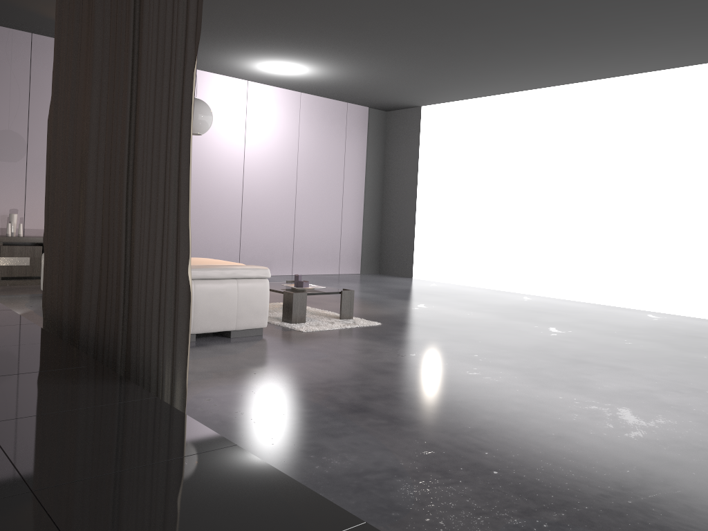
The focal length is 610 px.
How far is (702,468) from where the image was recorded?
2.44 meters

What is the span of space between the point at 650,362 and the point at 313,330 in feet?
8.45

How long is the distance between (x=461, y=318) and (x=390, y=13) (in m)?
3.13

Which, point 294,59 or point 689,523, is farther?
point 294,59

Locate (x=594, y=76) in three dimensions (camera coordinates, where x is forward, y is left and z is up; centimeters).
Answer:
(807, -316, 209)

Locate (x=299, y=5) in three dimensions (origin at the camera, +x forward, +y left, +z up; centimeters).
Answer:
(596, 53, 224)

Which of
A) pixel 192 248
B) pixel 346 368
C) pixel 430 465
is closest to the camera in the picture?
pixel 430 465

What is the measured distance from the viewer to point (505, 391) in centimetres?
346

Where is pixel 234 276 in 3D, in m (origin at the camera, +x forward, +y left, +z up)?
(4.55, 0.89, -0.31)

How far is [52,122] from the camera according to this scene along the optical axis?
11.6 feet

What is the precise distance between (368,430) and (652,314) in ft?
19.1

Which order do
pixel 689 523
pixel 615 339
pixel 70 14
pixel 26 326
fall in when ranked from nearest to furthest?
pixel 689 523, pixel 26 326, pixel 70 14, pixel 615 339

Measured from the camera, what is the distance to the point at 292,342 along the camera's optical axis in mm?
4545

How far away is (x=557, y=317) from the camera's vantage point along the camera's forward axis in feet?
21.9

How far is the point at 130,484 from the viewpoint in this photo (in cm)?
137

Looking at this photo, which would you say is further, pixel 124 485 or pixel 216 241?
pixel 216 241

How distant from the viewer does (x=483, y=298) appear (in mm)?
8137

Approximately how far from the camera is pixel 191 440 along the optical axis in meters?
1.65

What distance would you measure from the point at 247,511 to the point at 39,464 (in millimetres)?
554

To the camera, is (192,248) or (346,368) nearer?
(346,368)

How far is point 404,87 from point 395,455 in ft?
24.7

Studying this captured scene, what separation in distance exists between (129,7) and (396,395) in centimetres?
229

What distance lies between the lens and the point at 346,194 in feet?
35.3
